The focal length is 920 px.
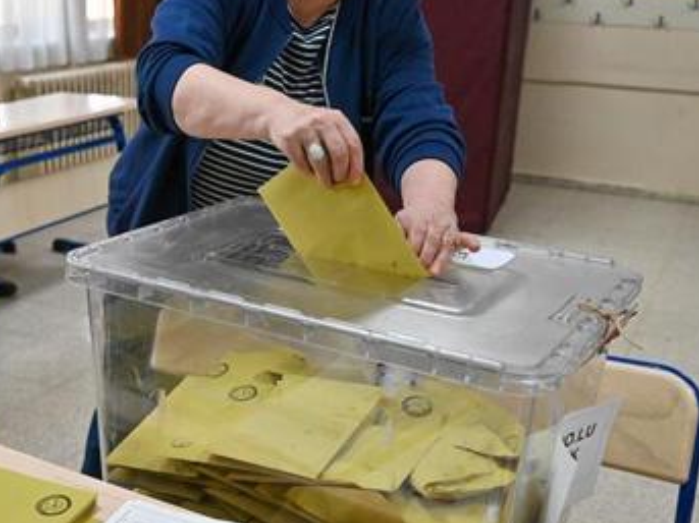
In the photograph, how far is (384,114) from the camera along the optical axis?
4.27ft

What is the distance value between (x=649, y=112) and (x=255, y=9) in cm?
481

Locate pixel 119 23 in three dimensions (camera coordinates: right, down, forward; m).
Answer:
(-1.31, -1.35, 5.10)

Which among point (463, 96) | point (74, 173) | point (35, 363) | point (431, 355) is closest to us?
point (431, 355)

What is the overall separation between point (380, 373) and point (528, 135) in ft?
17.0

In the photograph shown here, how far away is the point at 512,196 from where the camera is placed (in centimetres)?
557

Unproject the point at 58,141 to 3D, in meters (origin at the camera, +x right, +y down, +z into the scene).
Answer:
(-1.27, -0.52, 3.87)

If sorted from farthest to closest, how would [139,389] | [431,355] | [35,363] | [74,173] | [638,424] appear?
[74,173], [35,363], [638,424], [139,389], [431,355]

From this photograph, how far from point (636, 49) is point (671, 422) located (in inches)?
183

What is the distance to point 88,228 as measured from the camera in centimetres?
449

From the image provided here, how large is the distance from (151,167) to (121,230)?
128 millimetres

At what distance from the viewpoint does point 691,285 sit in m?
4.14

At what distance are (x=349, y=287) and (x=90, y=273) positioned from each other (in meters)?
0.28

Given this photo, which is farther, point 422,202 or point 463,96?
point 463,96

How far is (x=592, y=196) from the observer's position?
18.7ft

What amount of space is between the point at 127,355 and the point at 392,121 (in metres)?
0.50

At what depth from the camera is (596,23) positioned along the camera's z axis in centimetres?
559

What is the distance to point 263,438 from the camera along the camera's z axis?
91cm

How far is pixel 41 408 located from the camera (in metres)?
2.63

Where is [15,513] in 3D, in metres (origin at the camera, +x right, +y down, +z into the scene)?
(-0.34, 0.26, 0.88)

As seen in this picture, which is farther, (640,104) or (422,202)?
(640,104)

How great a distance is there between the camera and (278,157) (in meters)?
1.25

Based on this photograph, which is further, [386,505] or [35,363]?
[35,363]
